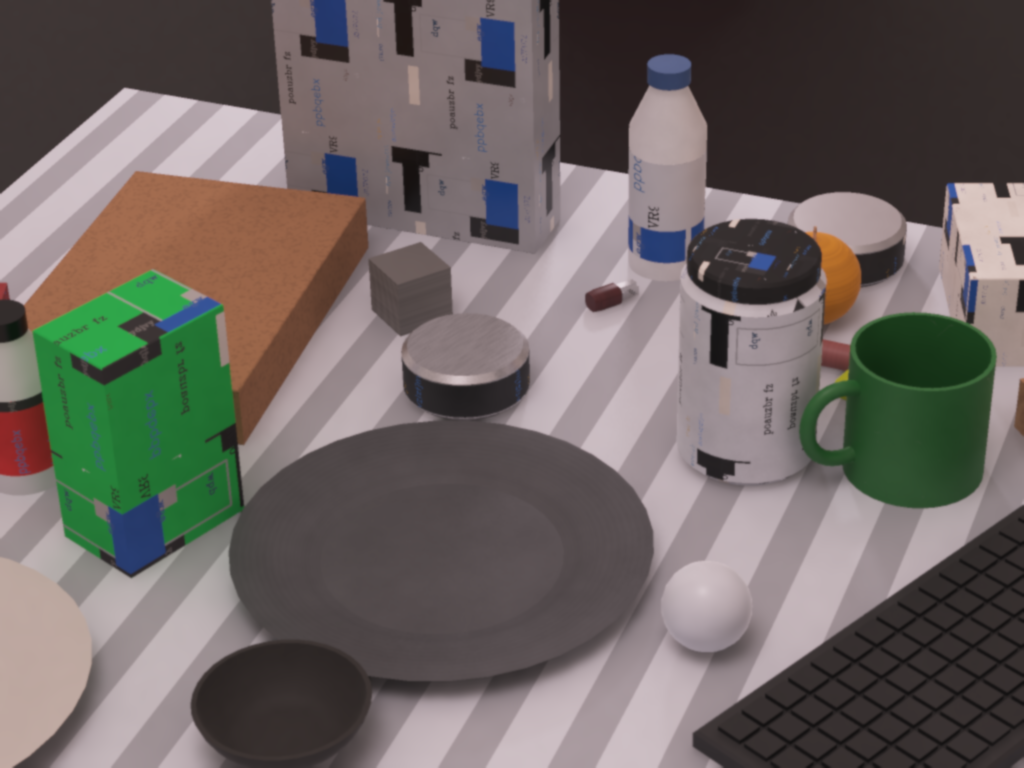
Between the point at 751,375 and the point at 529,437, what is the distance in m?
0.159

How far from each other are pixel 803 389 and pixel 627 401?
6.05 inches

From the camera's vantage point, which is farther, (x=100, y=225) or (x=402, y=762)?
(x=100, y=225)

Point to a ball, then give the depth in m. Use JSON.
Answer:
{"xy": [706, 606], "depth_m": 1.310}

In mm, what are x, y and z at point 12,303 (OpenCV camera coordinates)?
(-308, -50, 1445)

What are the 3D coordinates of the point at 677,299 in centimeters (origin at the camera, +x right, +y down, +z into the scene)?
(11.7, -6.0, 166.1)

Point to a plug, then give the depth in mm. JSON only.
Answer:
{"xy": [610, 295], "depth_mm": 1644}

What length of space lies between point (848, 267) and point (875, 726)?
16.83 inches

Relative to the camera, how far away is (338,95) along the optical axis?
170.3 centimetres

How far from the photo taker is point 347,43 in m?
1.677

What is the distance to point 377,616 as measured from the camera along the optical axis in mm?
1368

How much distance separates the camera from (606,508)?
143.7cm

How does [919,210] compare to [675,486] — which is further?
[919,210]

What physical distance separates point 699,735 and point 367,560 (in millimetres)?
253

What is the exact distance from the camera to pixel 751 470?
1.461m

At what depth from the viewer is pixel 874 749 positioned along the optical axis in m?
1.247

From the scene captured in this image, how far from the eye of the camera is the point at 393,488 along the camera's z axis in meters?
1.472

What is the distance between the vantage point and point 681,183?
5.377ft

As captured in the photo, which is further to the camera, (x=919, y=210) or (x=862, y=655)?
(x=919, y=210)
